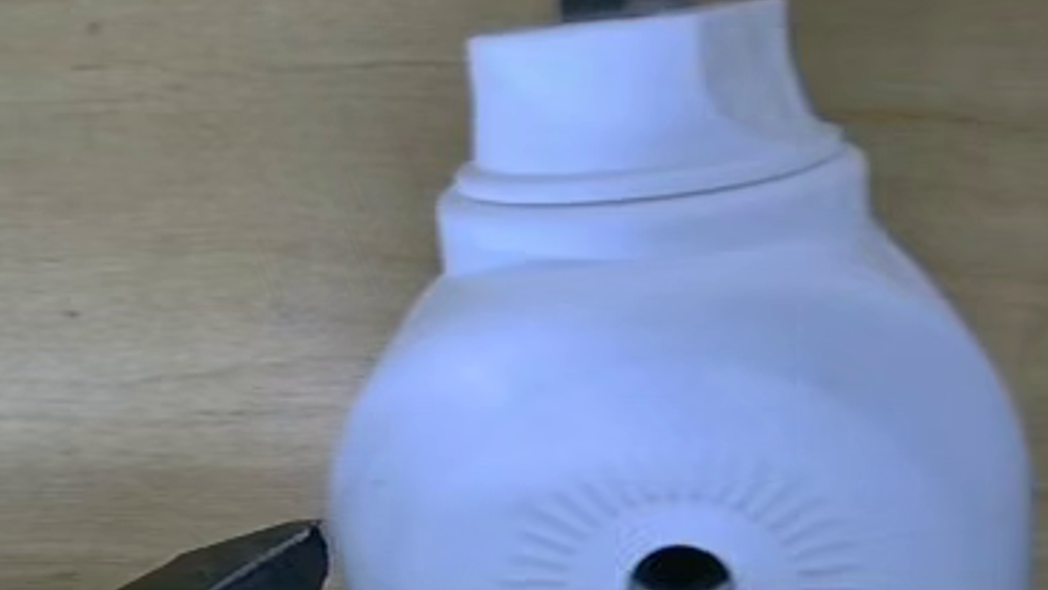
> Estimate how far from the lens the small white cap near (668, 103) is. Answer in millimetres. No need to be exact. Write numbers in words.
eighty millimetres
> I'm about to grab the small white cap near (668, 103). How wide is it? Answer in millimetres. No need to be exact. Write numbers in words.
thirteen millimetres
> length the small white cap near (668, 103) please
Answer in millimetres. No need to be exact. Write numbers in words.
twenty-five millimetres
